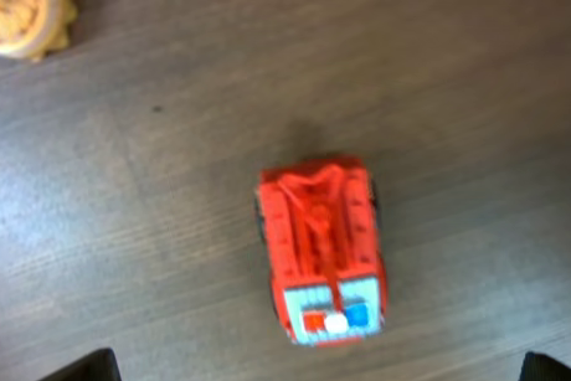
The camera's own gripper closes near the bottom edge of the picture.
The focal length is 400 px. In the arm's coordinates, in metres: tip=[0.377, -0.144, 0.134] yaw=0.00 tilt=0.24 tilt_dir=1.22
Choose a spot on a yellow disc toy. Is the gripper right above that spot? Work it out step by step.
Yellow disc toy: pixel (13, 29)
Going straight down, the gripper lands at: (308, 270)
Error right in the picture ~ -0.135 m
Error up in the picture ~ 0.103 m
Picture right, in the arm's axes = (cos(yaw), sin(yaw)) = (cos(0.00), sin(0.00)) = (1.000, 0.000)
Picture up, in the arm's axes = (-sin(yaw), cos(yaw)) = (0.000, 1.000)
Move = error right * picture right + error up * picture up = -0.135 * (1.000, 0.000) + 0.103 * (0.000, 1.000) = (-0.135, 0.103) m
Target = tip + move = (0.377, -0.144) + (-0.135, 0.103) = (0.242, -0.041) m
Length of the move = sqrt((-0.135)**2 + 0.103**2) = 0.170 m
Lined up (within 0.02 m)? 0.170 >= 0.02, so no
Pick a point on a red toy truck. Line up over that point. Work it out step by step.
Red toy truck: pixel (317, 194)
Going straight down, the gripper lands at: (308, 270)
Error right in the picture ~ 0.003 m
Error up in the picture ~ 0.032 m
Picture right, in the arm's axes = (cos(yaw), sin(yaw)) = (cos(0.00), sin(0.00)) = (1.000, 0.000)
Picture up, in the arm's axes = (-sin(yaw), cos(yaw)) = (0.000, 1.000)
Move = error right * picture right + error up * picture up = 0.003 * (1.000, 0.000) + 0.032 * (0.000, 1.000) = (0.003, 0.032) m
Target = tip + move = (0.377, -0.144) + (0.003, 0.032) = (0.380, -0.112) m
Length of the move = sqrt(0.003**2 + 0.032**2) = 0.032 m
Lined up to begin with (within 0.02 m)? 0.032 >= 0.02, so no
